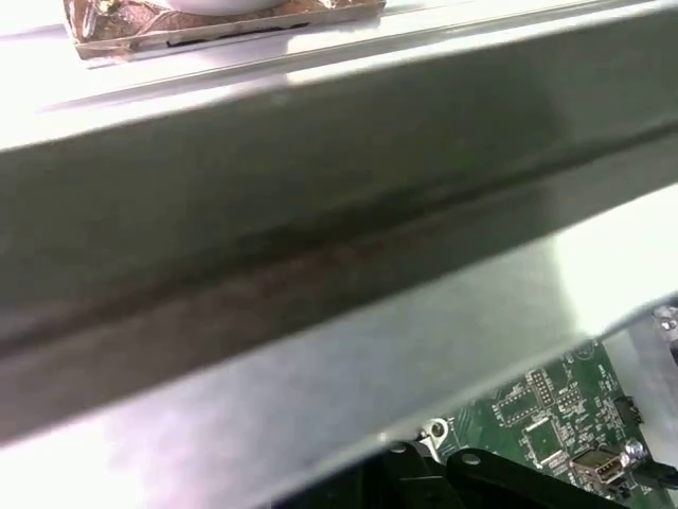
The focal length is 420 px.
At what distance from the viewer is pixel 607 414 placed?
19.4cm

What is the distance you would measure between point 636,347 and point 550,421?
78 mm

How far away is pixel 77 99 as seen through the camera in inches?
7.48

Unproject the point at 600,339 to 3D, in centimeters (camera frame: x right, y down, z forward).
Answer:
(12.7, 3.9, 20.1)

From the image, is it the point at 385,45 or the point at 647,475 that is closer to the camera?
the point at 647,475

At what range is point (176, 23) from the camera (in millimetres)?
198

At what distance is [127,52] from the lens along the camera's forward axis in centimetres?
19.7

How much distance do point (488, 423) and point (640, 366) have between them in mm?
105

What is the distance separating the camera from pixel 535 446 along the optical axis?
182 millimetres

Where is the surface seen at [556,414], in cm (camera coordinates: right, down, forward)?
(9.9, 7.0, 18.8)

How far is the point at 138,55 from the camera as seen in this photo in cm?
20.0

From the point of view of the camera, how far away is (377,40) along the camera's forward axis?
0.232 metres

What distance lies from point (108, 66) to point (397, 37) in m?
0.151

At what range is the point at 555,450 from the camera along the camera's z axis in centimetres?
18.4

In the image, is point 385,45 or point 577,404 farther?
point 385,45

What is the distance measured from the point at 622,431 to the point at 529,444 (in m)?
0.051

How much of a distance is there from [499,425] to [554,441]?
28 mm

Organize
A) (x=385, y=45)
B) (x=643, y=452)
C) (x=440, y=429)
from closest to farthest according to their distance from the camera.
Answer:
(x=440, y=429), (x=643, y=452), (x=385, y=45)

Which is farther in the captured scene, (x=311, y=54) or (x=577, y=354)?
(x=311, y=54)

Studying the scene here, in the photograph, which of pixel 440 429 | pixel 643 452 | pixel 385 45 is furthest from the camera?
pixel 385 45

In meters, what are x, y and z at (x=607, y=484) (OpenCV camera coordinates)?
(0.117, 0.097, 0.180)

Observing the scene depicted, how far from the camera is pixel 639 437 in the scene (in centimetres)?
19.5

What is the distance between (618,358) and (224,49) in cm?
25.9
